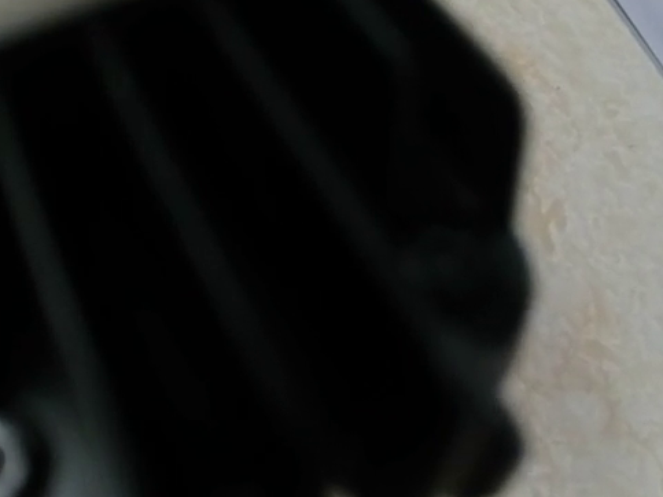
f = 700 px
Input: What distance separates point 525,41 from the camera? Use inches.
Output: 22.0 inches.
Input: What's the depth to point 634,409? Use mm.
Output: 387 millimeters.
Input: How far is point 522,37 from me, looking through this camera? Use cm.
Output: 56.1 centimeters.
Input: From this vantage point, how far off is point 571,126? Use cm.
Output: 51.1 centimeters.
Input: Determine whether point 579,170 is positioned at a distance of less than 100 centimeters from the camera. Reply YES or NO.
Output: YES.
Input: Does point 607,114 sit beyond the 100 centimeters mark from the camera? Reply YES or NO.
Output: NO.
